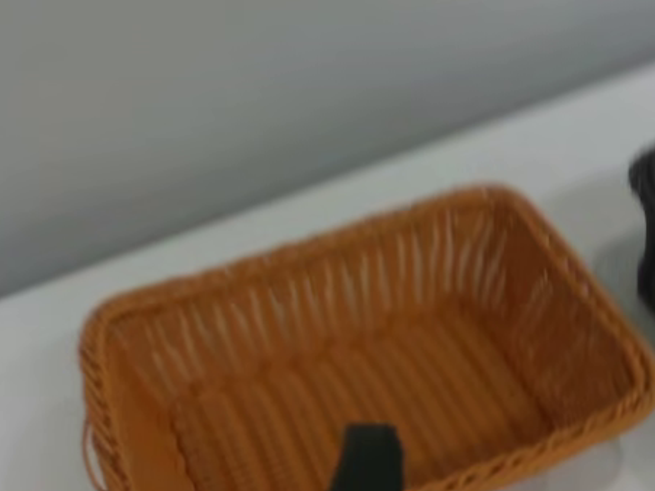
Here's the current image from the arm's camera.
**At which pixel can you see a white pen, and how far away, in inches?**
I don't see the white pen anywhere in the frame.

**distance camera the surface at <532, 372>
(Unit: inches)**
21.9 inches

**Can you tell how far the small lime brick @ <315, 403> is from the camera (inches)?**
I don't see a small lime brick.

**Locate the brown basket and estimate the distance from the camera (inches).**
<362, 384>, 22.2 inches

